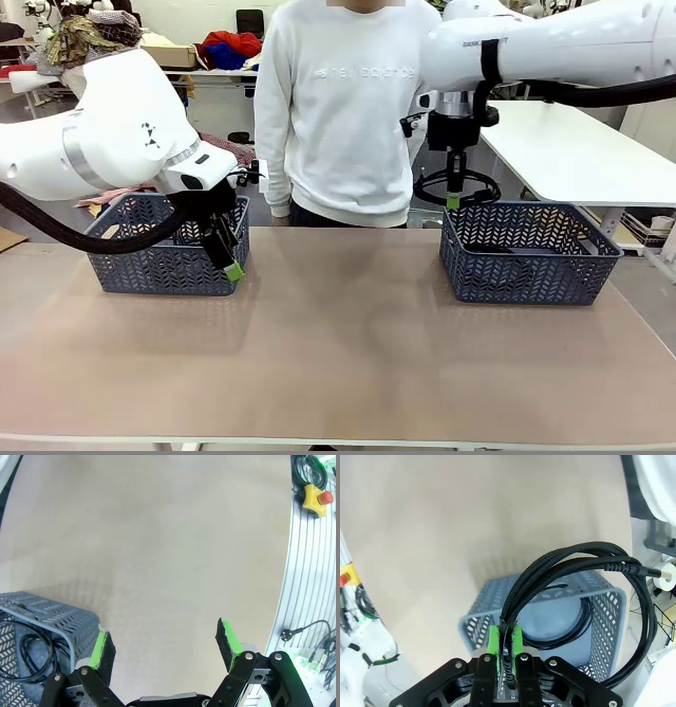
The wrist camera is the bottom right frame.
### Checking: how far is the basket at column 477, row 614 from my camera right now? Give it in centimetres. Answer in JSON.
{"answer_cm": 22.8}

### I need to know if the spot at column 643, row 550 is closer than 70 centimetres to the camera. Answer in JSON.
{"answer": false}

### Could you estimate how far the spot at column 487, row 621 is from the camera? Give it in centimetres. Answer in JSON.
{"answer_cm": 33.7}

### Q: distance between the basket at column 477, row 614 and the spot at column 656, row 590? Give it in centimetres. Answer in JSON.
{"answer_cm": 165.3}

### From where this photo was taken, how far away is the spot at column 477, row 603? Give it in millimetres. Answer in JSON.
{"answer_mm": 270}

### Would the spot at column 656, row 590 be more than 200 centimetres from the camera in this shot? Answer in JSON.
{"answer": false}

